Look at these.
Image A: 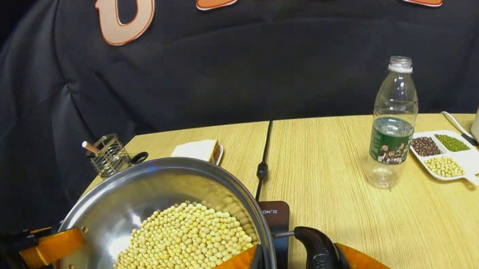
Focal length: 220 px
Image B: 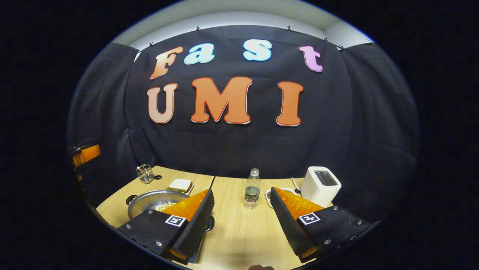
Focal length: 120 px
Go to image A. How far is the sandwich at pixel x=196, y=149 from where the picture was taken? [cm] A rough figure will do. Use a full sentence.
The sandwich at pixel x=196, y=149 appears at a camera distance of 44 centimetres.
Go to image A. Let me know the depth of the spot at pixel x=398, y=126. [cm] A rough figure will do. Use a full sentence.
The camera depth at the spot at pixel x=398, y=126 is 22 centimetres.
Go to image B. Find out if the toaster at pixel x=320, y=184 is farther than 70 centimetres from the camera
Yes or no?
no
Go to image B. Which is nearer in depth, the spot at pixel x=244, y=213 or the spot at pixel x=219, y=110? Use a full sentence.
Of the spot at pixel x=219, y=110 and the spot at pixel x=244, y=213, the one nearer the lens is the spot at pixel x=244, y=213.
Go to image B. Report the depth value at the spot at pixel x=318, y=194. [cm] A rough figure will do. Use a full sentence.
The distance from the camera to the spot at pixel x=318, y=194 is 34 centimetres.
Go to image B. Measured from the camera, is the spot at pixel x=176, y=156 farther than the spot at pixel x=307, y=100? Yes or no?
yes
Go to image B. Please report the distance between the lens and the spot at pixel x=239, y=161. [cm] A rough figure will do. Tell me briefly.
The depth of the spot at pixel x=239, y=161 is 75 centimetres.
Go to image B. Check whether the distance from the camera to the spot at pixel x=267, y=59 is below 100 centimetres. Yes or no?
yes
